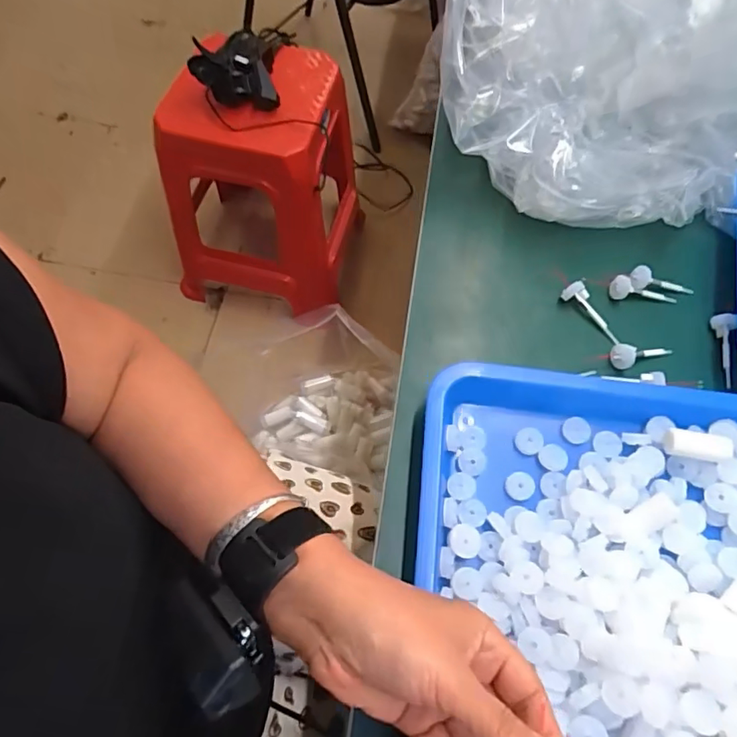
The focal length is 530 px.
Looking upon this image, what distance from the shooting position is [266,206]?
1.384 meters

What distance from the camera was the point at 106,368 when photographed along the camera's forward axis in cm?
30.5

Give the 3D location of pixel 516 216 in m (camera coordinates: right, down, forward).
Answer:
(0.142, -0.147, 0.515)

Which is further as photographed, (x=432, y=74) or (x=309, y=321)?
(x=432, y=74)

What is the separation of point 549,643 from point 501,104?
444 millimetres

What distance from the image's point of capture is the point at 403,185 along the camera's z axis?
5.098 ft

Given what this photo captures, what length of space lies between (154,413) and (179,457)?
0.031 m

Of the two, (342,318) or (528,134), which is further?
(342,318)

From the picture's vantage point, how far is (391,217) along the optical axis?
1.544 m

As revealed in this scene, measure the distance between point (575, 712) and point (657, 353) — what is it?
29.0 centimetres

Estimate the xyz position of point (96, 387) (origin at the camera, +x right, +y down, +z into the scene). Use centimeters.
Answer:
(-15.5, 1.1, 29.4)

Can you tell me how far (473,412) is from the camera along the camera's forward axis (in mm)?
428

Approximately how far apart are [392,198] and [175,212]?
0.681 meters

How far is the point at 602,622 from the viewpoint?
33.9 cm

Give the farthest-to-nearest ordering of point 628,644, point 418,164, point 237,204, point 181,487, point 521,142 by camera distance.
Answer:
point 418,164 > point 237,204 > point 521,142 > point 628,644 > point 181,487

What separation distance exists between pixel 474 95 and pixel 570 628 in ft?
1.421

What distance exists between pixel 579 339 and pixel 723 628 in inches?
9.07

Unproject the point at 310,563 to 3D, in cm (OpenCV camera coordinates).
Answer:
(-2.9, 9.8, 26.3)

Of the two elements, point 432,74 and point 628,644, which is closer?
point 628,644

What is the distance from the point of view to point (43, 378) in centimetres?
26.1

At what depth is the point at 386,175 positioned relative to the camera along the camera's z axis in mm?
1555

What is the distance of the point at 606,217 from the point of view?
50.9 centimetres

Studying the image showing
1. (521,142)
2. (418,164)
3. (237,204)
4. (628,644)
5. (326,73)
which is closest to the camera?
(628,644)
